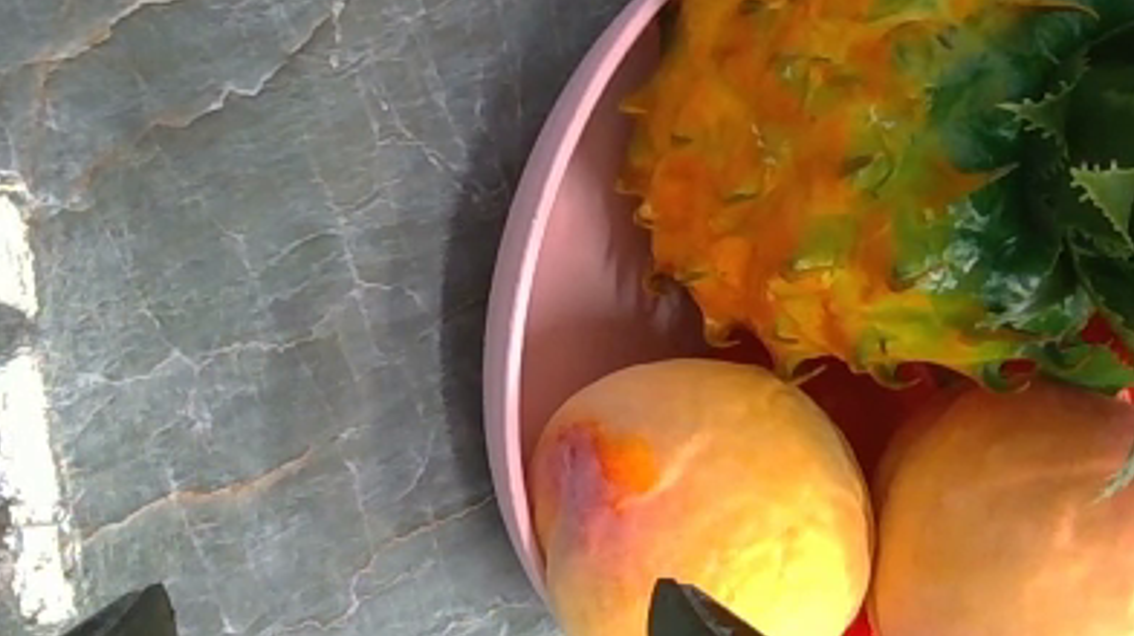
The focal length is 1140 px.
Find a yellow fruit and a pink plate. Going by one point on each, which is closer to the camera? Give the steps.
Yellow fruit: at (689, 469), depth ~ 22.1 cm
Pink plate: at (574, 316), depth ~ 27.7 cm
Depths: 22.1 < 27.7
Answer: yellow fruit
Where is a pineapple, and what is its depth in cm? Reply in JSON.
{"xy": [956, 128], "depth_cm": 18.7}
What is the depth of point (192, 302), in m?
0.217
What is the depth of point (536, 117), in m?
0.260
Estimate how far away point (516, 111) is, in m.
0.256
